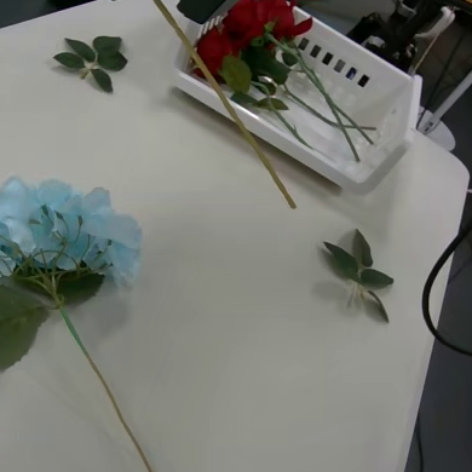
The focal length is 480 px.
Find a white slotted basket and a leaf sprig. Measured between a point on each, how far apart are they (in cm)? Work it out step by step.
White slotted basket: pixel (372, 91), depth ≈ 83.3 cm
Leaf sprig: pixel (103, 53), depth ≈ 70.9 cm
Gap across the image ≈ 45.2 cm
Depth gap = 83.3 - 70.9 = 12.4 cm
Distance = √(gap across the image² + depth gap²) = √(45.2² + 12.4²) = 46.9 cm
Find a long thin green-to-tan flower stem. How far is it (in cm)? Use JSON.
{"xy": [67, 320], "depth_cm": 43.6}
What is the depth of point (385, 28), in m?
1.10
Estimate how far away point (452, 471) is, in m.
1.40
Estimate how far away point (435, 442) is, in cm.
145.0
